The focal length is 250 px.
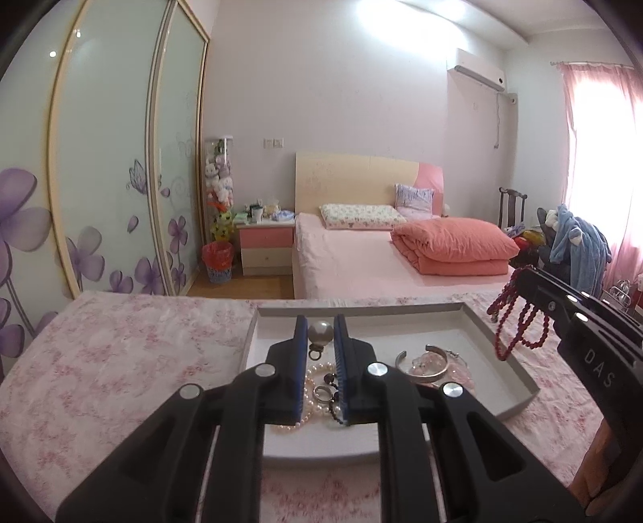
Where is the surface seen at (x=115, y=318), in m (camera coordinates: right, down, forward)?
(-0.351, 0.096, 0.304)

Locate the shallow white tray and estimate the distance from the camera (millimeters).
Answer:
(519, 362), 215 millimeters

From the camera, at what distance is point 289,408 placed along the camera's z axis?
2.57 inches

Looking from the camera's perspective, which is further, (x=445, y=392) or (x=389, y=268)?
(x=389, y=268)

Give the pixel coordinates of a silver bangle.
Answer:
[422, 364]

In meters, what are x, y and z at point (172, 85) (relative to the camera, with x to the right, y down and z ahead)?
(-1.024, -1.219, 1.143)

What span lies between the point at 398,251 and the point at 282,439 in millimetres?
1429

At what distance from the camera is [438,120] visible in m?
2.061

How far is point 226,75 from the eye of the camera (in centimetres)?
165.0

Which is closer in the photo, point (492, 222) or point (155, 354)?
point (155, 354)

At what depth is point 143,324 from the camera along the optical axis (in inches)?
12.15

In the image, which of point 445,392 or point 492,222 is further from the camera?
point 492,222

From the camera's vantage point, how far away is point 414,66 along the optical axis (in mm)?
1803

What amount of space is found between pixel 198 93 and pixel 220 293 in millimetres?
1765

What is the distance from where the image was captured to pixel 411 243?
1408mm

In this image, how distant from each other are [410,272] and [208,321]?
1117mm

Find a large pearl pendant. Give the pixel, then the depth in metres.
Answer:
(320, 332), 0.126 metres

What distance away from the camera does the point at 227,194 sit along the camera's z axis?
191.8 centimetres

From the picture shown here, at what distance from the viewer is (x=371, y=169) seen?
2127mm

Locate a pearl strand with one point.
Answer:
(312,382)

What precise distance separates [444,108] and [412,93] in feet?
1.334
